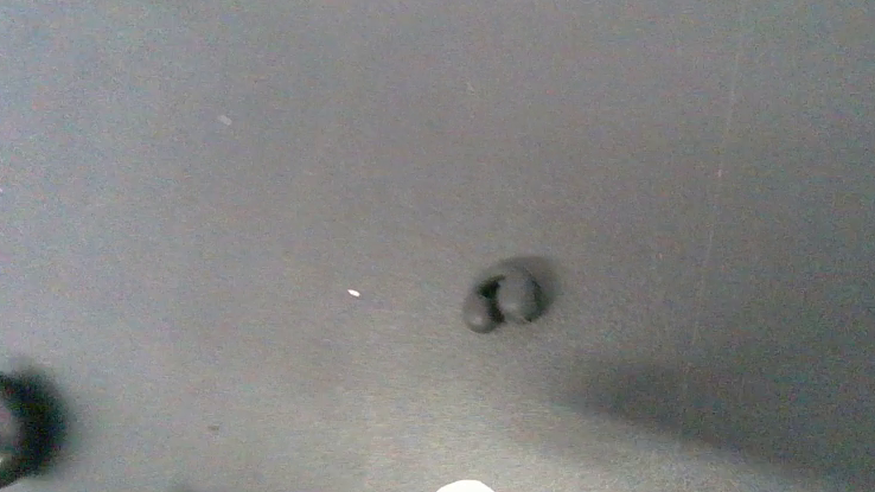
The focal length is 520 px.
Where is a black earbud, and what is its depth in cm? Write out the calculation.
Pixel: (505, 296)
Edges: (462, 306), (539, 286)
Apparent span = sqrt((539 - 462)^2 + (306 - 286)^2) = 80 px
Real span ≈ 2.6 cm
Distance = focal length * real span / apparent span = 520 * 2.6 / 80 = 16.9 cm
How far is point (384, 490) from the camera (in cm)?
17.8
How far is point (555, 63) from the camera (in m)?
0.189
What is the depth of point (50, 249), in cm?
26.9
